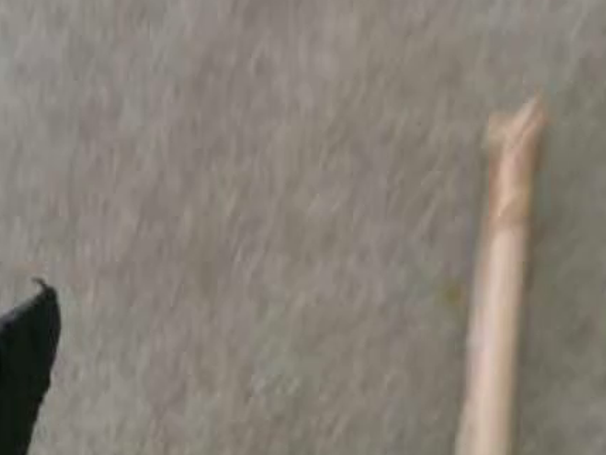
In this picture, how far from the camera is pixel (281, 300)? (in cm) It's 27.5 cm away.
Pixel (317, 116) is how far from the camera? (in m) Roughly 0.304 m from the viewpoint.
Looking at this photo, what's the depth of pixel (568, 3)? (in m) Pixel (568, 3) sits about 0.290 m away.
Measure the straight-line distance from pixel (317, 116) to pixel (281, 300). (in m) Around 0.066 m, point to point.
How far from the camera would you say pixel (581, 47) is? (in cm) 28.1 cm from the camera.
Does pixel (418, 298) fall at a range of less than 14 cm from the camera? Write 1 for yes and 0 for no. 0
